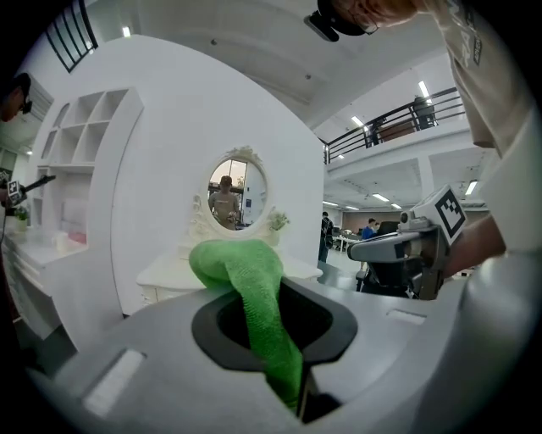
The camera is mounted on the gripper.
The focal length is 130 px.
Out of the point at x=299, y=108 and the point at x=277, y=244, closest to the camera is the point at x=277, y=244.
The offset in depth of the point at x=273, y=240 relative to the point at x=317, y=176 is -0.38 metres.
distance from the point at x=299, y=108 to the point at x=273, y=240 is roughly 5.48 metres
